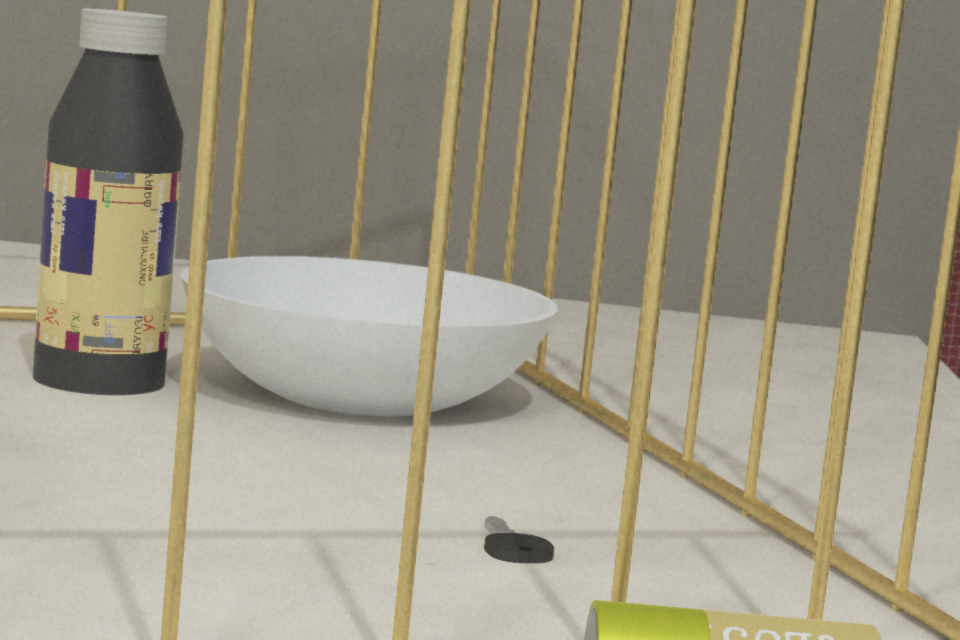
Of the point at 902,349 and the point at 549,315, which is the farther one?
the point at 902,349

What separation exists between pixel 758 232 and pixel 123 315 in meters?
0.408

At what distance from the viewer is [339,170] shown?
1.039 metres

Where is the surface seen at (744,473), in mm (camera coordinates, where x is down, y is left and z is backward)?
(53, -91, -713)

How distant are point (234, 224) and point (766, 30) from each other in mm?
306

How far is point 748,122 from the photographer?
102.8 centimetres

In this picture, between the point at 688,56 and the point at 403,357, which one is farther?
the point at 403,357

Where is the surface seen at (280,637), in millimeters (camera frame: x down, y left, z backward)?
(76, 48, -498)

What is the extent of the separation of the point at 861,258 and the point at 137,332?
32.3 cm

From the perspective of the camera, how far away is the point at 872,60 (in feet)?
3.349

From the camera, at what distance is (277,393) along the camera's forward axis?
745 mm

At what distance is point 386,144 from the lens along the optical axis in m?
1.036

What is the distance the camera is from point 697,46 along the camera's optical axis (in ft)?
3.355

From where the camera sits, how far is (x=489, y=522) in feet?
1.996

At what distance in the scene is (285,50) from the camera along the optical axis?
1030 millimetres

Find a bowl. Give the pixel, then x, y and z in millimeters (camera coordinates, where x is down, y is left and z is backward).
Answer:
(364, 349), at (10, 39, -703)

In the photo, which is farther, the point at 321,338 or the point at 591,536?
the point at 321,338

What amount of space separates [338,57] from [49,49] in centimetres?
14.5
